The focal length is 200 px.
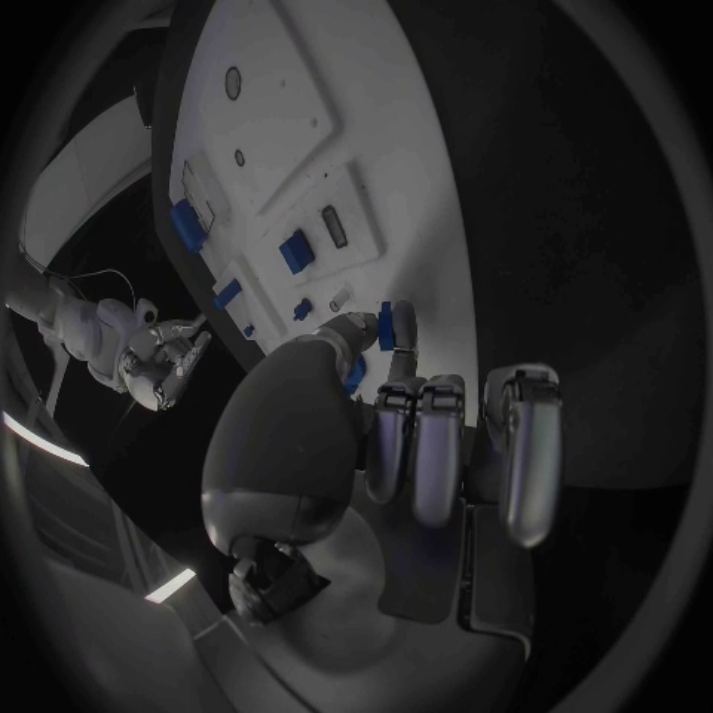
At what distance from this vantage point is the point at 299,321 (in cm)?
24.1

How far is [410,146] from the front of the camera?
0.081 meters

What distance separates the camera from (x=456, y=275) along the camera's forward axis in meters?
0.114

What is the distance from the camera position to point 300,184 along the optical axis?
124mm

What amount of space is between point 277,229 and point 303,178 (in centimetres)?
4.6

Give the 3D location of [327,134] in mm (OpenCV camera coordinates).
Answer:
(-18, -101, 85)

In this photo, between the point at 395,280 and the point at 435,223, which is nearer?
the point at 435,223

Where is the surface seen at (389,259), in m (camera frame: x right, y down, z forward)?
(0.021, -0.055, 0.131)

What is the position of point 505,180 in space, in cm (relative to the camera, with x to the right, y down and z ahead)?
(7.6, -7.4, 7.1)

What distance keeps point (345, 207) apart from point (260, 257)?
13.6cm

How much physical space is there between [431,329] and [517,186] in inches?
3.91

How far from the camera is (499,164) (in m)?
0.068

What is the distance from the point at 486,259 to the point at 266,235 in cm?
17.9

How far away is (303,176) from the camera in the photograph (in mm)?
118

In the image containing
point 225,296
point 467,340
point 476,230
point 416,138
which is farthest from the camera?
point 225,296

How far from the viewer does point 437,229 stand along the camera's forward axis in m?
0.103

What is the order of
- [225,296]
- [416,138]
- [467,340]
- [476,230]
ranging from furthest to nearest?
[225,296], [467,340], [476,230], [416,138]

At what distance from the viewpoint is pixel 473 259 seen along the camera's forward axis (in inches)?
4.26

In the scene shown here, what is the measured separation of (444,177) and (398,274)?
0.201 ft

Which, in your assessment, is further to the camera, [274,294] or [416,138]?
[274,294]

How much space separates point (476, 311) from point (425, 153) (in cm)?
9.0

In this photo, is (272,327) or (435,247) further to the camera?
(272,327)

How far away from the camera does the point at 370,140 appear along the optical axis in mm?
87
